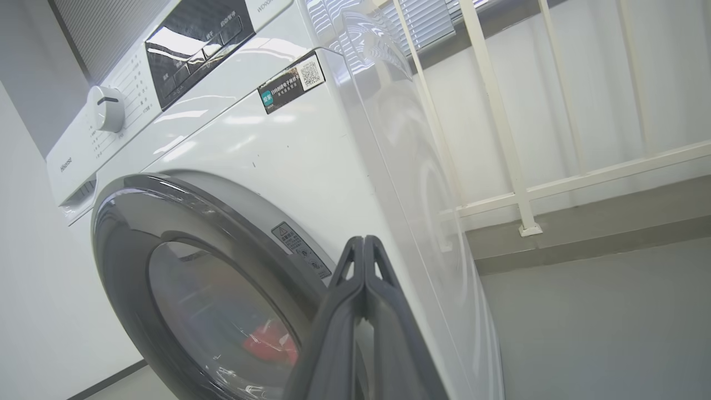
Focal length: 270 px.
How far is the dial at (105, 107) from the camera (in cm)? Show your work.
Real span ≈ 5.5 cm
Edge pixels: (102, 130), (108, 87)
Apparent span = sqrt((108 - 102)^2 + (130 - 87)^2) = 43 px
Depth = focal length * real span / apparent span = 270 * 5.5 / 43 = 34.5 cm
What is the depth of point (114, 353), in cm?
133.6
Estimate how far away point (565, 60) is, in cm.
79.2
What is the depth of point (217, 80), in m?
0.259
